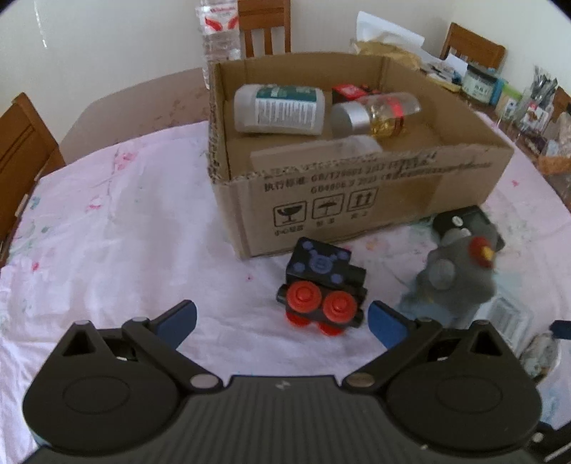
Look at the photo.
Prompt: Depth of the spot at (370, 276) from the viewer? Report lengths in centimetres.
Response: 18.2

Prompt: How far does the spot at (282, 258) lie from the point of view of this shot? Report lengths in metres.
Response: 0.192

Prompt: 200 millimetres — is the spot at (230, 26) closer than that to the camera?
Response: no

